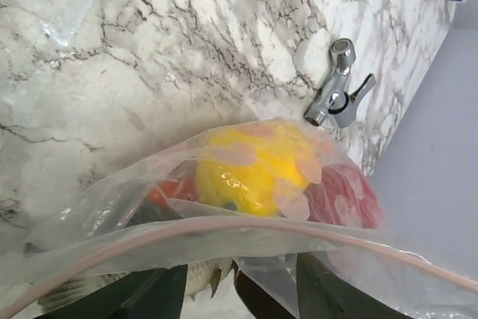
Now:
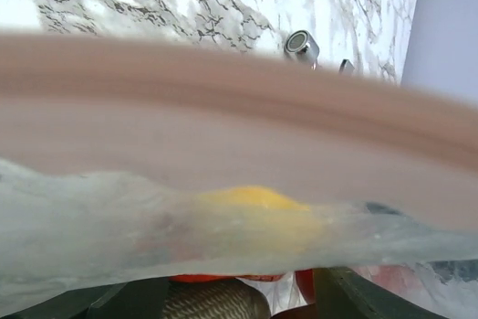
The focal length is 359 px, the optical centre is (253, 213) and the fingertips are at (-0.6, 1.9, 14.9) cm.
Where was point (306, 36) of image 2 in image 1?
[350, 44]
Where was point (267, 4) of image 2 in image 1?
[330, 9]
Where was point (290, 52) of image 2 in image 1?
[333, 53]
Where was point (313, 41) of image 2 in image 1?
[353, 50]
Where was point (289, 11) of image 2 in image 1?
[343, 20]
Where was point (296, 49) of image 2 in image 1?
[339, 52]
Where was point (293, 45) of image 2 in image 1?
[337, 47]
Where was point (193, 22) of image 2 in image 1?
[278, 4]
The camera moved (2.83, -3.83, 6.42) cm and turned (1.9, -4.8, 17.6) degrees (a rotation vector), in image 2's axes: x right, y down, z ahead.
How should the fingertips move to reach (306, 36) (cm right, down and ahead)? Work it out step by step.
Same point in image 1: (350, 44)
Lens distortion: small
Corrected for the turn = (350, 44) rotated by (-1.9, 4.8, -17.6) degrees = (326, 29)
Shift in x = 326 − 306 = 20 px
Pixels from centre = 326 − 253 = 73 px
Depth = (focal length × move right − pixels from centre × move ahead) / shift = (359 × 2.83 − 73 × 6.42) / 20 = (1015.97 − 468.66) / 20 = 547.31 / 20 = 27.4 cm
Right of the camera ≈ 4.2 cm
Down from the camera ≈ -13.7 cm
From the fingertips = (right, down, depth) − fingertips = (4.2, -13.7, 27.4) − (-0.6, 1.9, 14.9) = (4.8, -15.6, 12.5) cm
Between the fingers? no
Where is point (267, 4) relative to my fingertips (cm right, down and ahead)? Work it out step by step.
Same point in image 1: (330, 9)
Lens distortion: small
Corrected for the turn = (330, 9) rotated by (-1.9, 4.8, -17.6) degrees = (296, 4)
Shift in x = 296 − 267 = 29 px
Pixels from centre = 296 − 253 = 43 px
Depth = (focal length × move right − pixels from centre × move ahead) / shift = (359 × 2.83 − 43 × 6.42) / 29 = (1015.97 − 276.06) / 29 = 739.91 / 29 = 25.5 cm
Right of the camera ≈ 1.0 cm
Down from the camera ≈ -15.1 cm
From the fingertips = (right, down, depth) − fingertips = (1.0, -15.1, 25.5) − (-0.6, 1.9, 14.9) = (1.6, -17.0, 10.6) cm
Between the fingers? no
